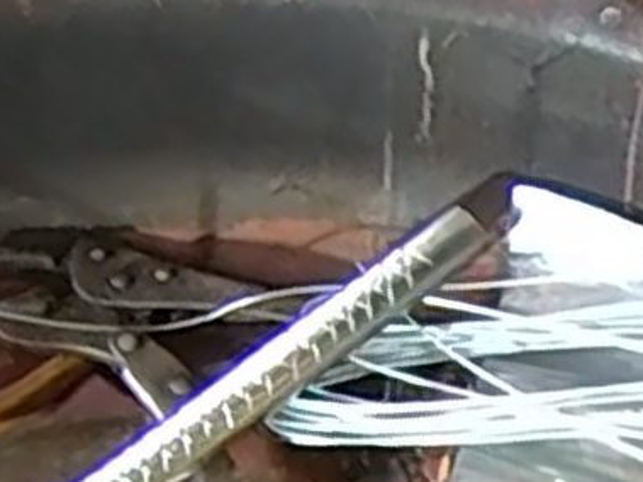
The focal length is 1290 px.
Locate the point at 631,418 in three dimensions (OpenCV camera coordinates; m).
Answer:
(0.107, 0.061, 0.450)

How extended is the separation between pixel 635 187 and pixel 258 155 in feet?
0.512

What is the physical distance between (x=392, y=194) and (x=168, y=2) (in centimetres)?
12.5

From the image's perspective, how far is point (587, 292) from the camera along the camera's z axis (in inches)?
19.43

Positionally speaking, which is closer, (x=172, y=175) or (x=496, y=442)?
(x=496, y=442)

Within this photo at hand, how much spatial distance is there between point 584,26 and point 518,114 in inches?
1.98

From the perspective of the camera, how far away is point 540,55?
18.92 inches

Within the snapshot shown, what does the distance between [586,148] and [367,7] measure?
0.329ft

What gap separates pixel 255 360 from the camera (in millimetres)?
466

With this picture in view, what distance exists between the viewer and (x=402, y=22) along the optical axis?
19.29 inches

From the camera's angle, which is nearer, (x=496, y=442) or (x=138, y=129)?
(x=496, y=442)

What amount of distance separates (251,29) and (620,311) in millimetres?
177

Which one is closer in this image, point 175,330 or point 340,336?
point 340,336

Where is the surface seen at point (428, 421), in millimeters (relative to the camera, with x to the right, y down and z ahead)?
(38, 64, 458)

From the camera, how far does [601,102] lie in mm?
481

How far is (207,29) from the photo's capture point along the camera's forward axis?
0.506 meters

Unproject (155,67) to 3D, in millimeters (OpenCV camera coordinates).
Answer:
(-68, -71, 520)

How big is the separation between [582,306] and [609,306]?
0.010m

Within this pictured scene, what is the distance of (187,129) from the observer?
1.772ft

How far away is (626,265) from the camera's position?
1.632 feet

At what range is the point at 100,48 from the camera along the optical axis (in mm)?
514
